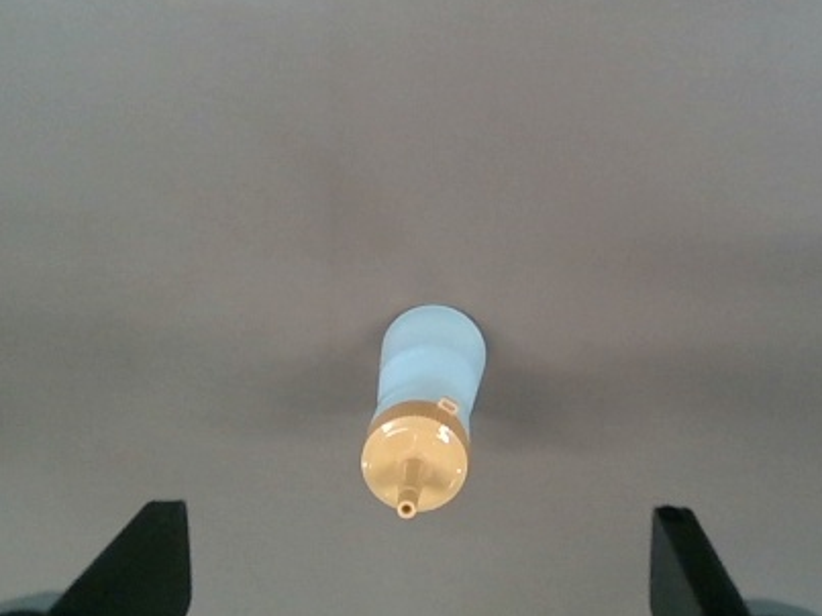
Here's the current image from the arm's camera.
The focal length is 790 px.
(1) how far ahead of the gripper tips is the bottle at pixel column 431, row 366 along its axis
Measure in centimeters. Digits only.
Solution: 29.0
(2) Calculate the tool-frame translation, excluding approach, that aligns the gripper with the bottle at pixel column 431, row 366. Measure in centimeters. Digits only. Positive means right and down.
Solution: -1.4, 4.9
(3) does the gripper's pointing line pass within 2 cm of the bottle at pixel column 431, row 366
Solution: No
